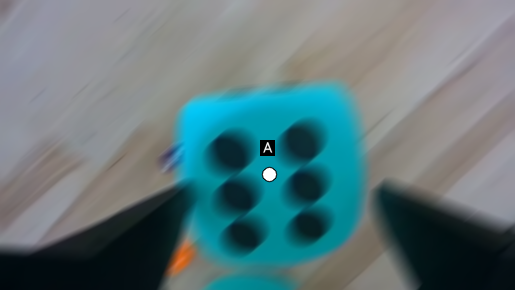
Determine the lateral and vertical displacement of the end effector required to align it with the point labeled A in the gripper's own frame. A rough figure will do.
left by 6 millimeters, up by 6 millimeters
